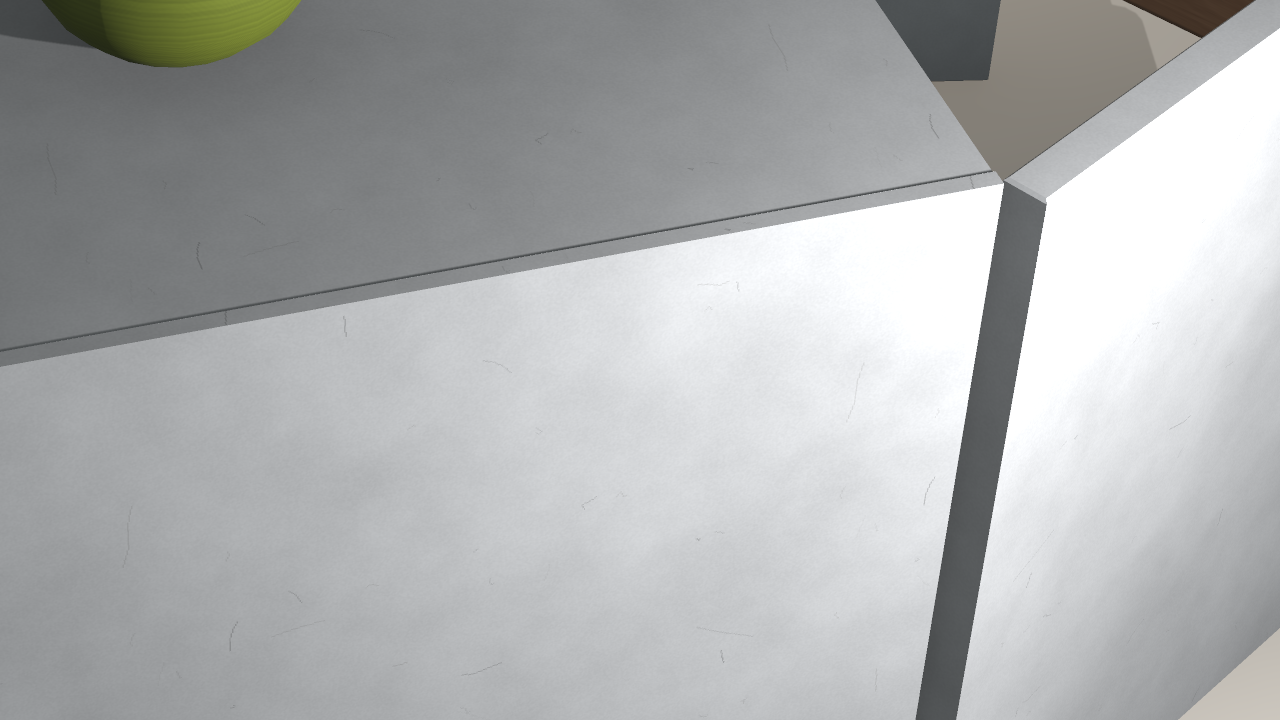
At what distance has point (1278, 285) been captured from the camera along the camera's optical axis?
3.601 ft

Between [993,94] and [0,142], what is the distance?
628 mm

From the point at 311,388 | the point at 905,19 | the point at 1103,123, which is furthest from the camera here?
the point at 905,19

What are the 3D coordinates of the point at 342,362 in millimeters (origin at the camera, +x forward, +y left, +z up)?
(905, 73, -1)

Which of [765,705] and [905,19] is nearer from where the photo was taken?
[765,705]

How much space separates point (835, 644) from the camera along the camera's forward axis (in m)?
1.041

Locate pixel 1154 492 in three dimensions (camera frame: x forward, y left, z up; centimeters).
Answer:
(110.2, -15.3, -3.9)

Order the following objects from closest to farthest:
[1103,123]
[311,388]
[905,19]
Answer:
[311,388]
[1103,123]
[905,19]

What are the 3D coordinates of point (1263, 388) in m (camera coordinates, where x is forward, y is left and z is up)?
(1.131, -0.191, -0.009)

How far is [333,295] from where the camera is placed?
89.5 cm

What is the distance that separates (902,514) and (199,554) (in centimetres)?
20.2

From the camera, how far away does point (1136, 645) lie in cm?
115.5

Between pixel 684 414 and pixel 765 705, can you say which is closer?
pixel 684 414

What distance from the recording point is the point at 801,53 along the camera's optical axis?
0.983 metres

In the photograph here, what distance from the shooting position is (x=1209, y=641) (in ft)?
3.960

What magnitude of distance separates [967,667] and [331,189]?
250mm

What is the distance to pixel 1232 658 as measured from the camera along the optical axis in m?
1.234

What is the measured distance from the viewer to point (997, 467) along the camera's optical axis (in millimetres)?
1003

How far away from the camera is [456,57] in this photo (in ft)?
3.188

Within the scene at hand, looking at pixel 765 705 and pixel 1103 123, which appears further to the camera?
pixel 765 705

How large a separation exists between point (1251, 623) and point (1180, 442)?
0.153 meters

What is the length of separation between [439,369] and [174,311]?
7.0cm

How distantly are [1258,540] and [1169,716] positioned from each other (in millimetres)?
66
